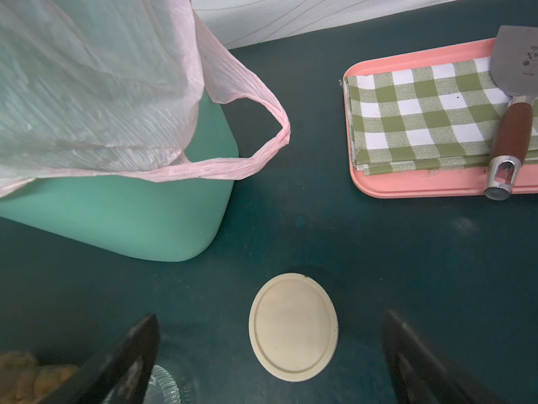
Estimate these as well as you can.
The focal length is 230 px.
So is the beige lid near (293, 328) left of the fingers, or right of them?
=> Right.
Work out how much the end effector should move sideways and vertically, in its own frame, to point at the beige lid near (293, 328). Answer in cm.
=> 2.2cm right, 10.1cm down.
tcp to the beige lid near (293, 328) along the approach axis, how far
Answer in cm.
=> 7.0cm.
